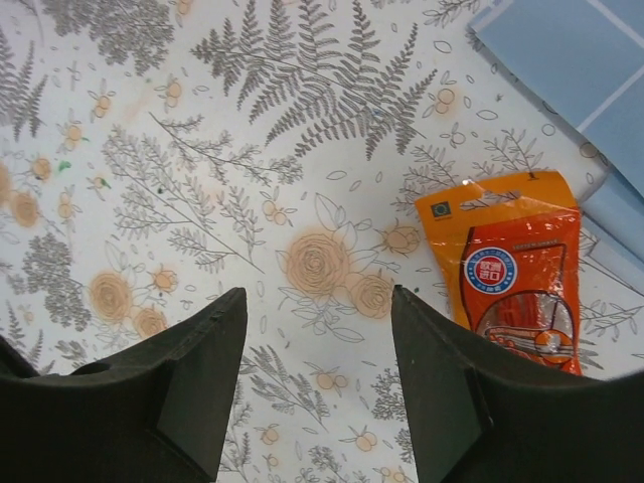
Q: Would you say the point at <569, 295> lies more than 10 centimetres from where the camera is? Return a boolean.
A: True
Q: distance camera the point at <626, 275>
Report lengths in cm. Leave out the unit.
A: 20.3
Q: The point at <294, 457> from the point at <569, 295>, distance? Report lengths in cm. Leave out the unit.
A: 20.5
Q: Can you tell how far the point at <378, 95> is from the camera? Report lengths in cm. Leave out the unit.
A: 22.9
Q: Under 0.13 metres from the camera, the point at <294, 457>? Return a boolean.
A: False
